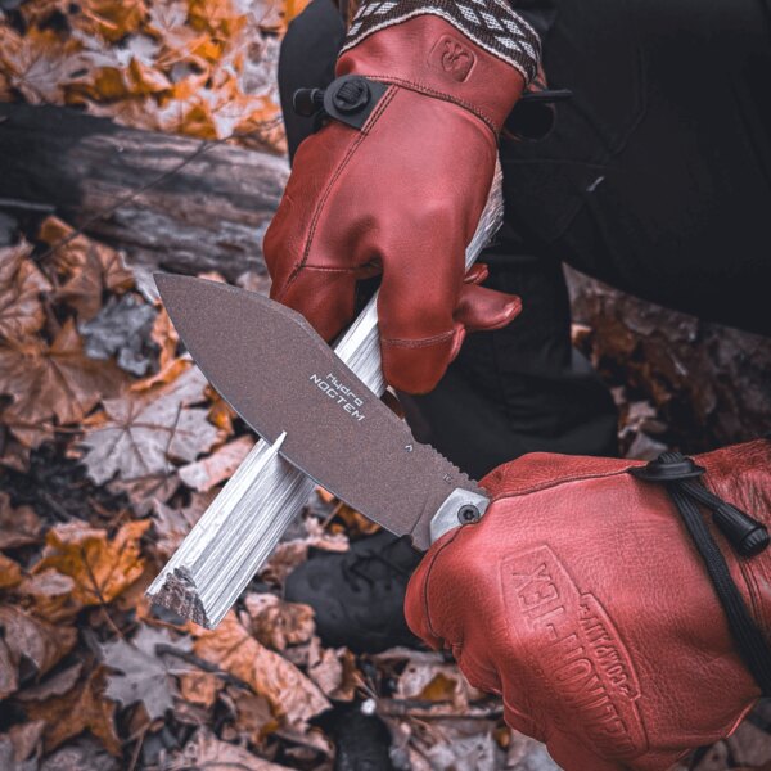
In real life, the brown coated blade at x=310, y=405 is about 6 inches long.
The brown coated blade at x=310, y=405 is approximately 2 inches in width.
